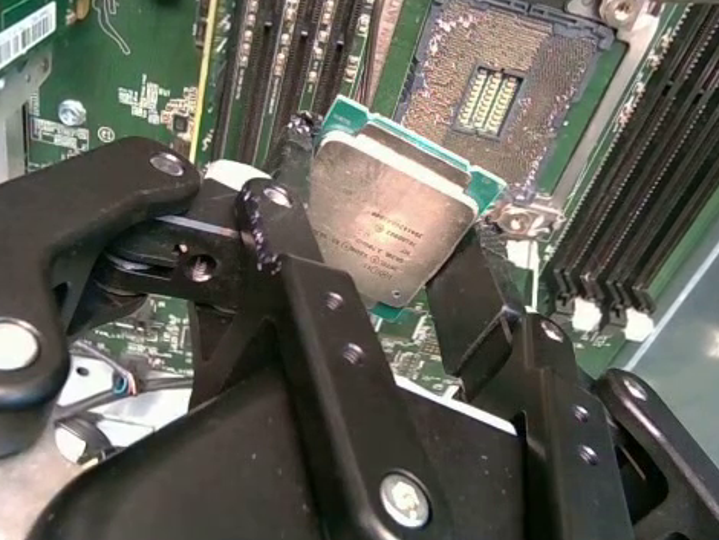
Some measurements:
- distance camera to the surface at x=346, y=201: 138 mm
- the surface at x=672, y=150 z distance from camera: 189 mm
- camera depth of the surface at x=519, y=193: 197 mm
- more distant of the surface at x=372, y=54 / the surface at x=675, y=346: the surface at x=675, y=346
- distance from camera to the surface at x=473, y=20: 163 mm
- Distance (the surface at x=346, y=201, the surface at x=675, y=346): 147 mm
